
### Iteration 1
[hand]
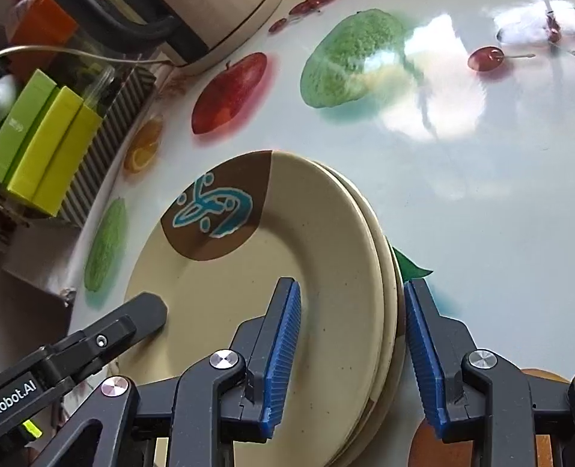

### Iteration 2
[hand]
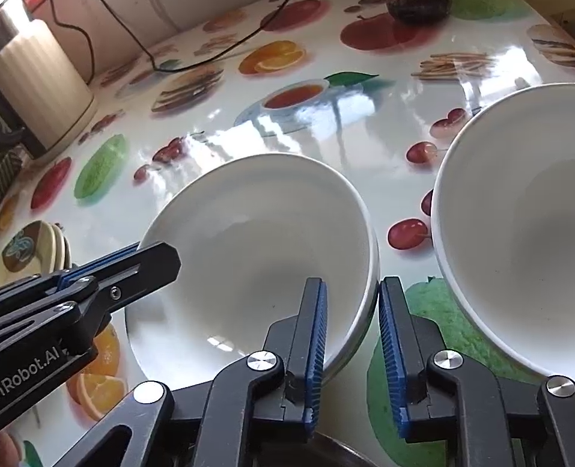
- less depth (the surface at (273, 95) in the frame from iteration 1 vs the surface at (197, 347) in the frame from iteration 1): The surface at (197, 347) in the frame from iteration 1

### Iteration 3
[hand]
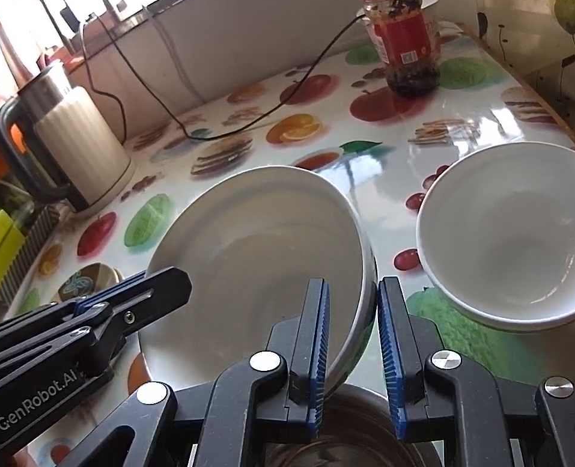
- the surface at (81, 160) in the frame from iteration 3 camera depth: 508 millimeters
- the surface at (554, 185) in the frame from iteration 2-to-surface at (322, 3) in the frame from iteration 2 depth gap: 290 millimeters

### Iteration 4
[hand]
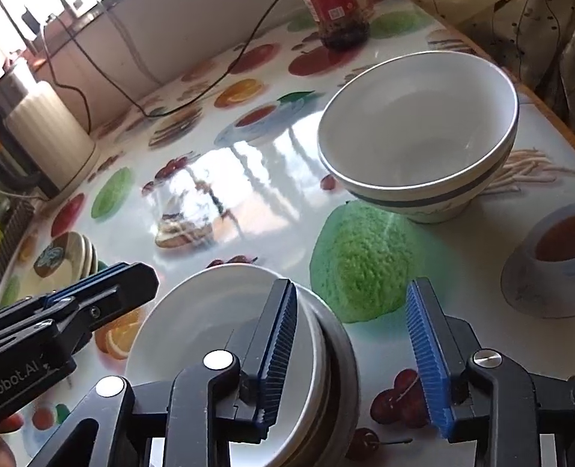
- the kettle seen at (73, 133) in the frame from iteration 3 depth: 486 millimeters

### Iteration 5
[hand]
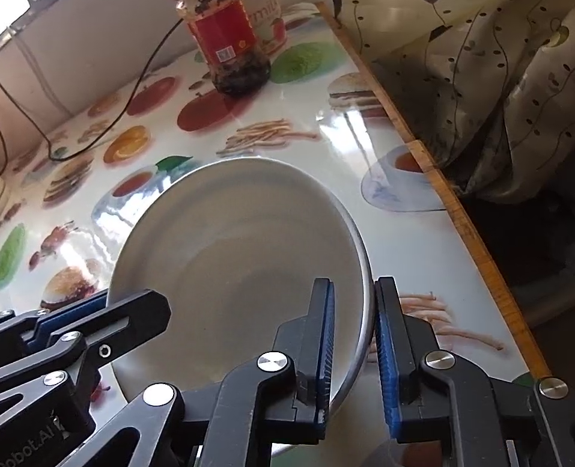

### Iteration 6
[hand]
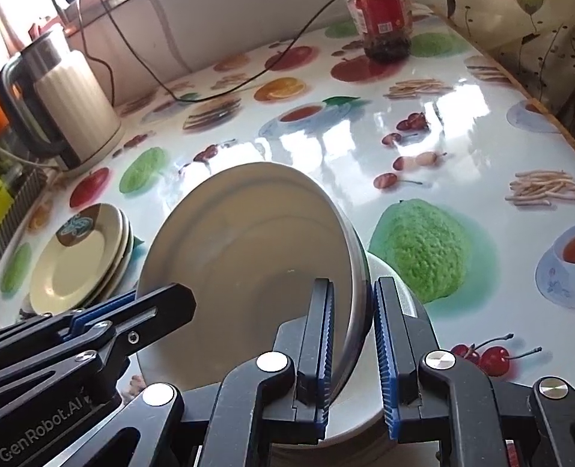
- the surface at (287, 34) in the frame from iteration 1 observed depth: 273 millimeters
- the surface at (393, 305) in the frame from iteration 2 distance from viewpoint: 103 millimeters
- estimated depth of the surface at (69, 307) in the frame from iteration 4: 128 millimeters
